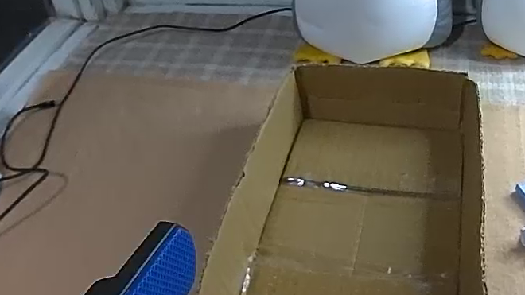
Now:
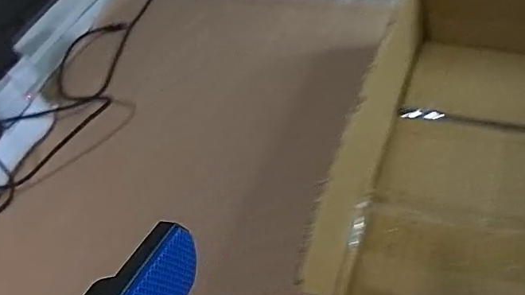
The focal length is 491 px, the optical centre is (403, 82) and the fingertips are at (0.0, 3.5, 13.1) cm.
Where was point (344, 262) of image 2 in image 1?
out of view
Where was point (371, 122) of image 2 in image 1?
[254, 191]
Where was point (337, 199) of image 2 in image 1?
[223, 253]
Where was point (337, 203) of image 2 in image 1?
[224, 257]
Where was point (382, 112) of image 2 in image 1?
[266, 182]
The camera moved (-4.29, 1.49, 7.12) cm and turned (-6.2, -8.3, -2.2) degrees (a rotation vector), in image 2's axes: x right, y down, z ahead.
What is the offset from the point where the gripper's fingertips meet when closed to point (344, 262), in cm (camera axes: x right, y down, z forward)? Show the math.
In image 1: out of view, so can't triangulate
Depth by eye ≈ 26.5 cm
Right of the camera ≈ -3.4 cm
Down from the camera ≈ 10.2 cm
From the fingertips = (right, down, depth) − fingertips = (-3.4, 10.2, 26.5) − (0.0, 3.5, 13.1) = (-3.4, 6.7, 13.4) cm
Is that point where the fingertips would close? no
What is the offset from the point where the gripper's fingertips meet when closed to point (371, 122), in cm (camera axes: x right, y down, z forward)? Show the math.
In image 1: (254, 191)
Lens distortion: too large to triangulate
Depth by eye ≈ 29.8 cm
Right of the camera = (x − centre x) × depth ÷ focal length = (371 − 403) × 29.8 ÷ 491 = -1.9 cm
Down from the camera = (y − centre y) × depth ÷ focal length = (122 − 82) × 29.8 ÷ 491 = 2.4 cm
From the fingertips = (right, down, depth) − fingertips = (-1.9, 2.4, 29.8) − (0.0, 3.5, 13.1) = (-1.9, -1.1, 16.7) cm
Is that point where the fingertips would close? no
